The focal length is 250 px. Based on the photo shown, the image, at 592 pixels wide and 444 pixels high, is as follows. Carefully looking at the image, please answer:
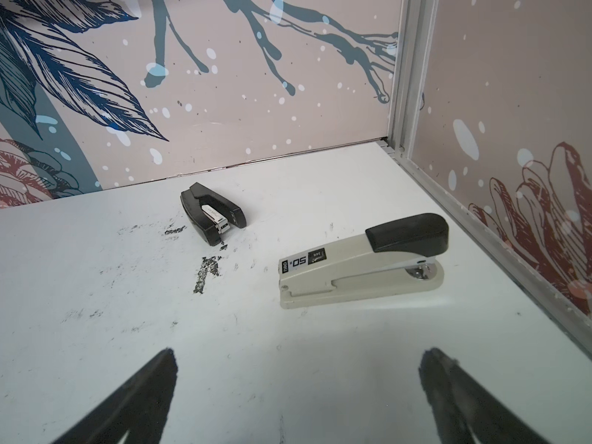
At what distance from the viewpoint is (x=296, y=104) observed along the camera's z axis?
441mm

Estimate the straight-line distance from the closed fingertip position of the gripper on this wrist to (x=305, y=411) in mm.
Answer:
102

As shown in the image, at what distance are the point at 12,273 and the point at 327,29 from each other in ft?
1.695

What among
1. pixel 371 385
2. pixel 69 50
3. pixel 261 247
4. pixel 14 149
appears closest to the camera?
pixel 371 385

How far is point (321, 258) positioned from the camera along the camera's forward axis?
0.210 m

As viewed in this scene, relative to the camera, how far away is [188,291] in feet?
0.830

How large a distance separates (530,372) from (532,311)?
5.1 cm

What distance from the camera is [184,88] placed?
0.405 metres

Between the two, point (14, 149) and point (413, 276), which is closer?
point (413, 276)

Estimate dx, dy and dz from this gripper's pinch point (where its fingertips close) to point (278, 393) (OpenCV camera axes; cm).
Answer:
(-1.3, 6.5, 8.3)

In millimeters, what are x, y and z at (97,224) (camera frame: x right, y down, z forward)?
(-279, 2, 355)

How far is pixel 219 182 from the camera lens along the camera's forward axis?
404 millimetres

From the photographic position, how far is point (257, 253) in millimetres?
280

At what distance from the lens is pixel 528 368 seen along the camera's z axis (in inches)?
6.75

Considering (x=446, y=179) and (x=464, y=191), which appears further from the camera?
(x=446, y=179)

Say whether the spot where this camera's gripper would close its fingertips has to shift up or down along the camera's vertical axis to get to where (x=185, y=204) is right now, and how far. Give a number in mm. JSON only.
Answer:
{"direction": "up", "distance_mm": 70}

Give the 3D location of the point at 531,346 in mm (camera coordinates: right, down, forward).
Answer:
(173, 85, 181)

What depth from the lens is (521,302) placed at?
8.09 inches

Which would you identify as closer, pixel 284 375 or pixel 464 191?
pixel 284 375

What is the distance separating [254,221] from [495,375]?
10.35 inches

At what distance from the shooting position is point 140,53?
372 mm

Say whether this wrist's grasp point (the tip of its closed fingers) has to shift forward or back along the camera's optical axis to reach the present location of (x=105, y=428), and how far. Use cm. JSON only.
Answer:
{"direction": "back", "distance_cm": 3.2}

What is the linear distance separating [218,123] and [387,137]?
0.326 m

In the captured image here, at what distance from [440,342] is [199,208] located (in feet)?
0.904

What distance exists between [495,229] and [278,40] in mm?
402

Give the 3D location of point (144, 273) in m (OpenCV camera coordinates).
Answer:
(-0.166, 0.052, 0.278)

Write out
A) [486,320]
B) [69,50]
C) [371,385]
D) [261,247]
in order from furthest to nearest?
[69,50], [261,247], [486,320], [371,385]
